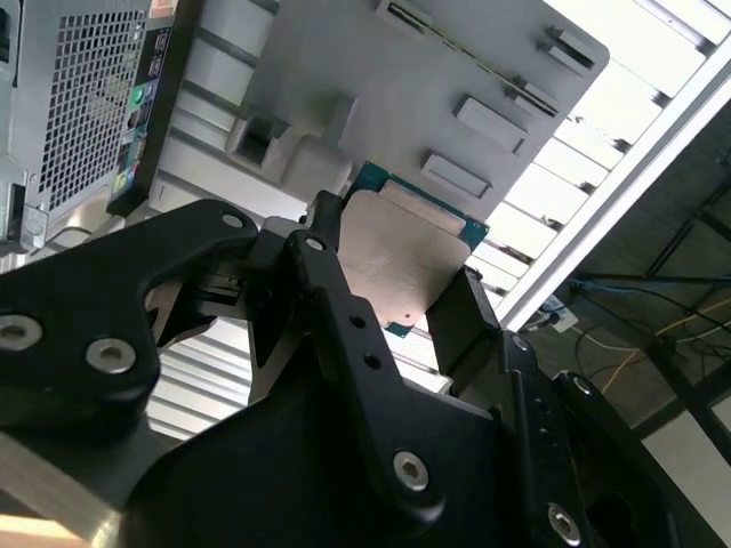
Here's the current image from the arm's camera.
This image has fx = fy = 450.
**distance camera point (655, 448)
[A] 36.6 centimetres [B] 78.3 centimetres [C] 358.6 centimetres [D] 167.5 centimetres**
D

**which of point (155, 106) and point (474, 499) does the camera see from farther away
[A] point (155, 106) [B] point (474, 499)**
A

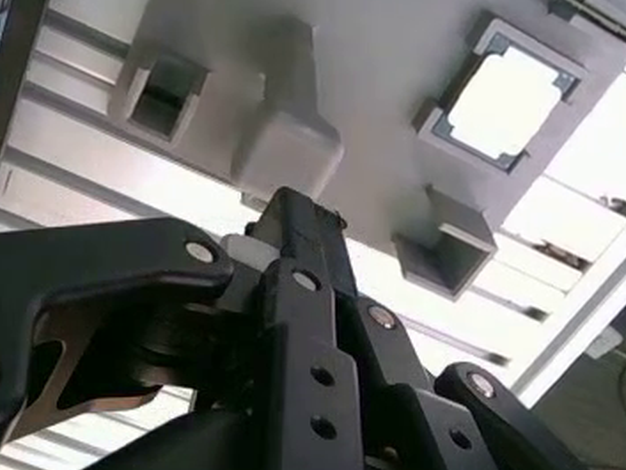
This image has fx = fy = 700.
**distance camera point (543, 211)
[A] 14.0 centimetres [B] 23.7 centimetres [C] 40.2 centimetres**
C

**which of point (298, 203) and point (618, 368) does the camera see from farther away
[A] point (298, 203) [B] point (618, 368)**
B

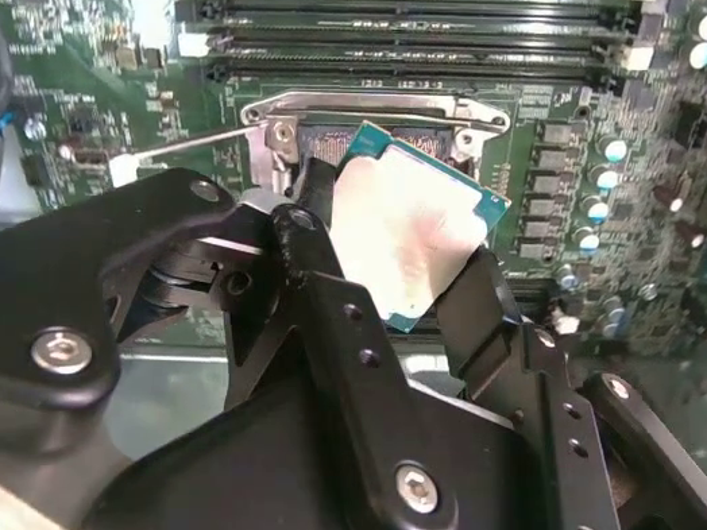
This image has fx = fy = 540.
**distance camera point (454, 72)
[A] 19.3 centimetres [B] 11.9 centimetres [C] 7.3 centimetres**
A

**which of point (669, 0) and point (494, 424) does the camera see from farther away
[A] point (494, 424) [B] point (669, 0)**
B

